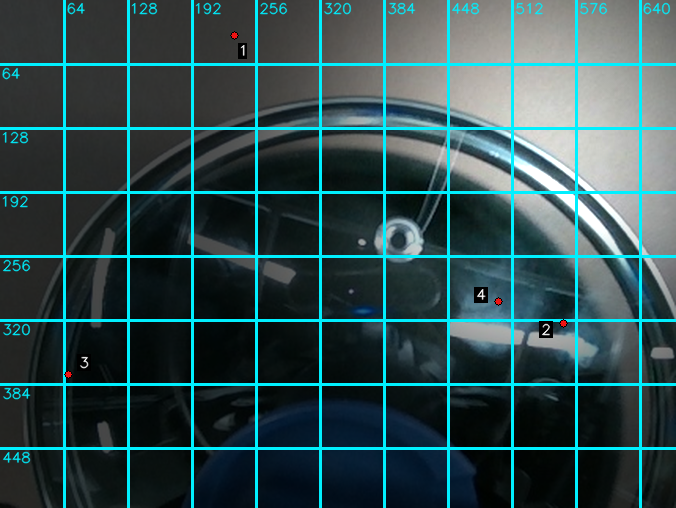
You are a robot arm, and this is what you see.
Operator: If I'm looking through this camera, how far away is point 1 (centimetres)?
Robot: Roughly 25.1 centimeters
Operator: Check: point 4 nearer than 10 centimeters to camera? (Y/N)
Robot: N
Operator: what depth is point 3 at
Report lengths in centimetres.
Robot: Roughly 18.6 centimeters
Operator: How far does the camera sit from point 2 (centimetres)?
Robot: Roughly 19.5 centimeters
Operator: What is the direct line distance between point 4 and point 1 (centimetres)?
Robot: Roughly 15.0 centimeters
